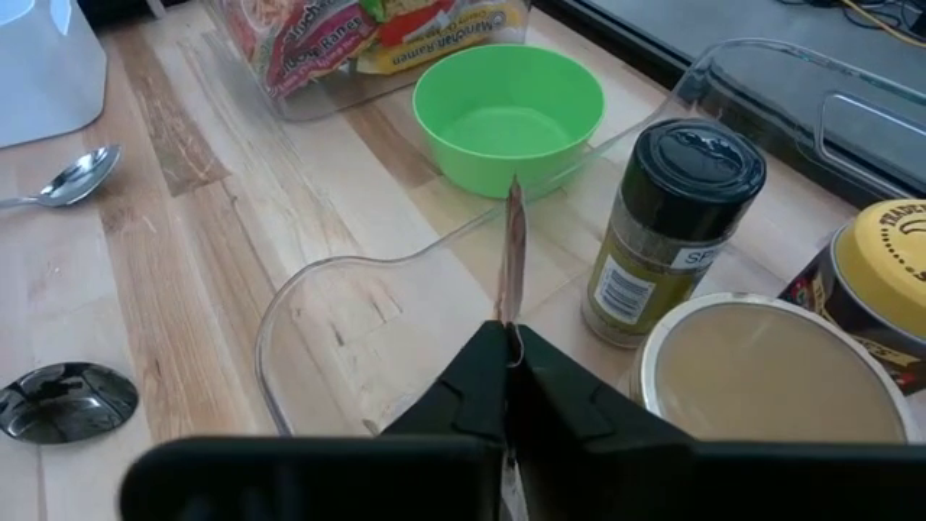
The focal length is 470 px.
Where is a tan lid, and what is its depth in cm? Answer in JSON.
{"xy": [769, 384], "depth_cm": 10.8}
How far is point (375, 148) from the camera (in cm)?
33.6
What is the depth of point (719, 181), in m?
0.156
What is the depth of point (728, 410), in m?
0.106
